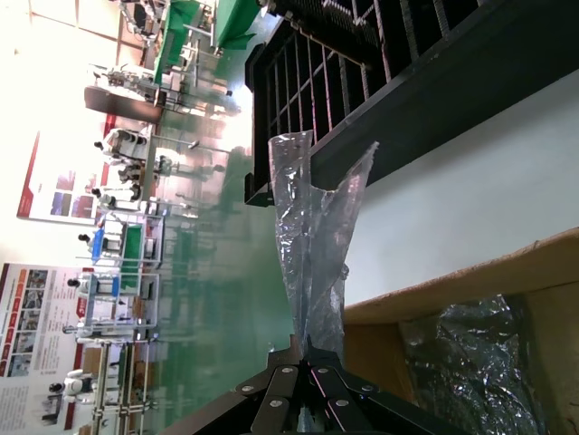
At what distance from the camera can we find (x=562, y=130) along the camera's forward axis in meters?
0.355

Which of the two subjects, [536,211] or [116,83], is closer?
[536,211]

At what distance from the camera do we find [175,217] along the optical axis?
223.99 inches

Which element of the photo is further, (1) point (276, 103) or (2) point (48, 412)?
(2) point (48, 412)

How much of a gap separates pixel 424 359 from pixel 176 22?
4904mm

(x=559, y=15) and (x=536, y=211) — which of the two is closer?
(x=559, y=15)

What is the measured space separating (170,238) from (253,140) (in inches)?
215.70

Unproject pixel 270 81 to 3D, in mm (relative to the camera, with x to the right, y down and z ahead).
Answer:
(-31, -256, 674)

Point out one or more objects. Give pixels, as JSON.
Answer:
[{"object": "packaging", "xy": [312, 236]}]

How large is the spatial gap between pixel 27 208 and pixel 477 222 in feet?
23.097

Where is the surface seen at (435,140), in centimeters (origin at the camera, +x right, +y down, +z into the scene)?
(19.6, -9.9, 46.7)

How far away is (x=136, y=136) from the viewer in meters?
4.719

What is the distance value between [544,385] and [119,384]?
6462mm

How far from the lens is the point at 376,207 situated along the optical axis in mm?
574

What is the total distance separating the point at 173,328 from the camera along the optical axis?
16.376 ft

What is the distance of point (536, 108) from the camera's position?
37.9cm

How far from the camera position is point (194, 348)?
4007 millimetres

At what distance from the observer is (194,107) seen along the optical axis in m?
5.322
